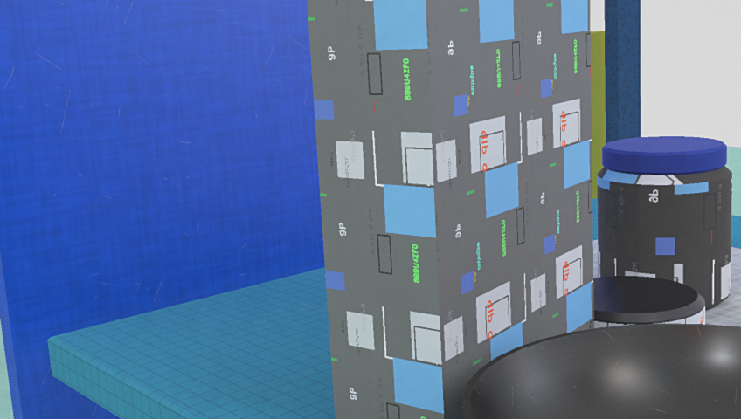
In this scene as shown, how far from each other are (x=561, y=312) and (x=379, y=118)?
0.533 ft

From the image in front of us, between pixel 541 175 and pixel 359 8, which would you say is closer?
pixel 359 8

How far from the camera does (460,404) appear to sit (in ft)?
1.426

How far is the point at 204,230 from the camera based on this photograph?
31.04 inches

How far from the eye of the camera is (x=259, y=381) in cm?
56.5

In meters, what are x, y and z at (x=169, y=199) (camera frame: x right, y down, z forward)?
(-0.157, -0.008, 0.765)

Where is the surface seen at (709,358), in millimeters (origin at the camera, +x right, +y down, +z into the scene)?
(159, 70, 461)

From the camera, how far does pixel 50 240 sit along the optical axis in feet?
2.322

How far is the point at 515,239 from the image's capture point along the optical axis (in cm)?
46.4

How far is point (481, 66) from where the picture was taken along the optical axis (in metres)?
0.428

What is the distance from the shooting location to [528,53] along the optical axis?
46.1 cm

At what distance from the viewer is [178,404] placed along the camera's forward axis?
0.538m

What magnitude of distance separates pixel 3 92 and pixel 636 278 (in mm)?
439

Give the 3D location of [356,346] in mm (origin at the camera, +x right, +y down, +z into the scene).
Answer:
(-7, 62, 448)

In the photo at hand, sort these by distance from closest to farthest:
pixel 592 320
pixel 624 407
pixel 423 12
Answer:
1. pixel 423 12
2. pixel 624 407
3. pixel 592 320

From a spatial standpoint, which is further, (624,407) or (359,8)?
(624,407)

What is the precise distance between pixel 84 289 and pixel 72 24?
0.633ft

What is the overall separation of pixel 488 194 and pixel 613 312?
5.64 inches

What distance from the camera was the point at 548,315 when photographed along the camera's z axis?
49.7cm

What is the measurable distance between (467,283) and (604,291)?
0.176 meters

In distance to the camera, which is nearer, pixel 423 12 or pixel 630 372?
pixel 423 12

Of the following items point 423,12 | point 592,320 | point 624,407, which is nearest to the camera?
point 423,12

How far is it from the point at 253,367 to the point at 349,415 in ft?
0.472
